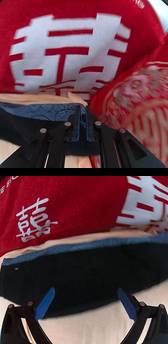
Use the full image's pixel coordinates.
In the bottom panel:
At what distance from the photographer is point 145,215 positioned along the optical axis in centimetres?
17.6

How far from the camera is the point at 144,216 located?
0.600 ft

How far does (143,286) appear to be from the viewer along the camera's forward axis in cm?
15.9

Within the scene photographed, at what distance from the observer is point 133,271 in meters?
0.177

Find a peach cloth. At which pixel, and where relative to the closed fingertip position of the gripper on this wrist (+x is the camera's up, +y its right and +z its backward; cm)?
[98, 324], offset (-10.6, 2.9, -0.7)

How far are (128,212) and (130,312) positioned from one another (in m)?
0.254

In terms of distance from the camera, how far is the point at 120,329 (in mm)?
121

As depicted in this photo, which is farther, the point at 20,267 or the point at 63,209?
the point at 20,267

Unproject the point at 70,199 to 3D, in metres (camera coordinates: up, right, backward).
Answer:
(0.159, -0.035, -0.161)

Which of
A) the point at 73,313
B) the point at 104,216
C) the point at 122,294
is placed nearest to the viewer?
the point at 122,294

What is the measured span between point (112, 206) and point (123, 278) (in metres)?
0.197

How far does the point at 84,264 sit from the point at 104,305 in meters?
0.113

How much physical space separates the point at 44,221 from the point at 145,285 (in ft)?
1.142

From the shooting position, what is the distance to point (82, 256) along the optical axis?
0.214 m

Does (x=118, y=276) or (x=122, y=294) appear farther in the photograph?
(x=118, y=276)

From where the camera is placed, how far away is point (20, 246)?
10.79 inches

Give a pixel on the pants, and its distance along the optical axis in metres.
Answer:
(85, 274), 0.190 metres

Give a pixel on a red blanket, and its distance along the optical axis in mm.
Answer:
(72, 208), 182 mm

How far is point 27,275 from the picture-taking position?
21.1 centimetres

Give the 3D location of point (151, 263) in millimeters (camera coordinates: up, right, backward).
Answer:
(-8, 213, -185)
